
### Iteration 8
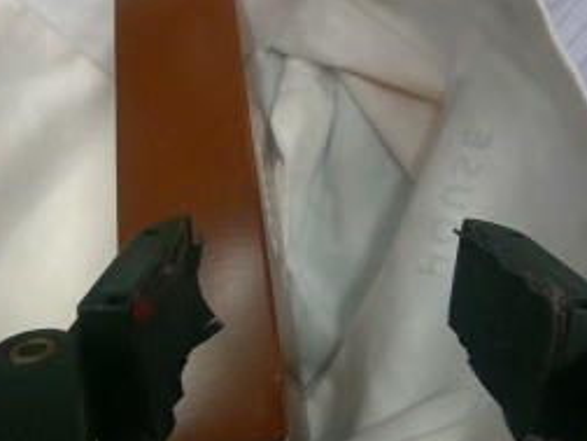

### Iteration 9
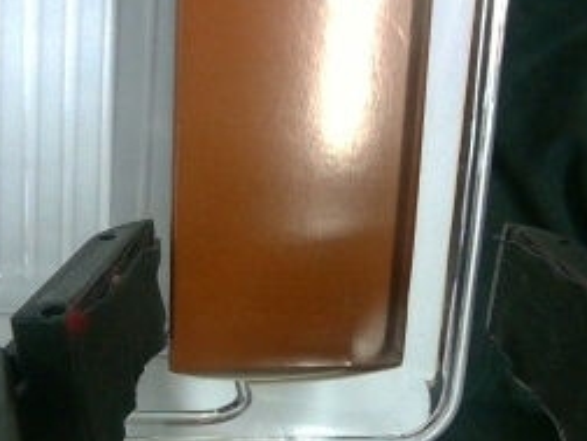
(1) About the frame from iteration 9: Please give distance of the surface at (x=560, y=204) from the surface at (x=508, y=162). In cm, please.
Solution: about 3.3 cm
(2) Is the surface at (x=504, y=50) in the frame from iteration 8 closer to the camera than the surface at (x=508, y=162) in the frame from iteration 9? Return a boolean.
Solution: true
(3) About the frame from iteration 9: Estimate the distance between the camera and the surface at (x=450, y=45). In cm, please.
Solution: about 16.7 cm
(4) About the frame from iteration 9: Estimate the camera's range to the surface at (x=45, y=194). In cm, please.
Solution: about 14.7 cm
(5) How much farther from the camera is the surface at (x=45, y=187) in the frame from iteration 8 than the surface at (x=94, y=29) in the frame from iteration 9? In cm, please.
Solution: 8.0 cm
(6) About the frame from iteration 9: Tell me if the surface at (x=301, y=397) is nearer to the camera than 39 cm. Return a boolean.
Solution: true
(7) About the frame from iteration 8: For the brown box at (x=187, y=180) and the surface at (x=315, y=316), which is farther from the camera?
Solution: the surface at (x=315, y=316)
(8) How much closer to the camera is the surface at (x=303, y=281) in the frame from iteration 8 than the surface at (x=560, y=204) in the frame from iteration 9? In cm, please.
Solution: 5.0 cm
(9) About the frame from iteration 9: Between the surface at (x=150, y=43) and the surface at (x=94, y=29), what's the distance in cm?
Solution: about 1.6 cm
